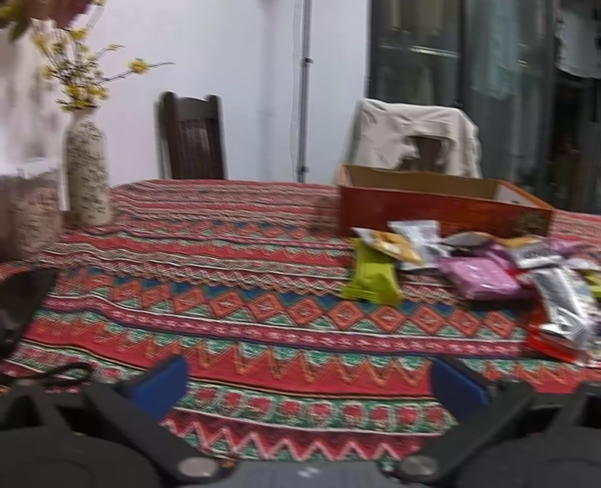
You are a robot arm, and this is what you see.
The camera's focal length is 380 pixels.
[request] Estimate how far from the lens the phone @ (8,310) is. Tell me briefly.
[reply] It's roughly 10.9 inches from the lens.
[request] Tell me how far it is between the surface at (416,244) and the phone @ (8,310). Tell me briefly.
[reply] 17.2 inches
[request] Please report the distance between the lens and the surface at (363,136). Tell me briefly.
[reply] Looks like 55.5 inches.
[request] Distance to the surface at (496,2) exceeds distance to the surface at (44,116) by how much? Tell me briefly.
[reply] Looks like 56.6 inches.
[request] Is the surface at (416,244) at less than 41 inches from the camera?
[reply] Yep.
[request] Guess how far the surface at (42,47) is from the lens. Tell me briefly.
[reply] It's about 17.7 inches away.
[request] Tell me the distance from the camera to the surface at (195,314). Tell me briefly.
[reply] 12.3 inches or so.
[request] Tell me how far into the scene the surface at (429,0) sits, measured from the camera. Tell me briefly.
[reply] Looks like 74.4 inches.
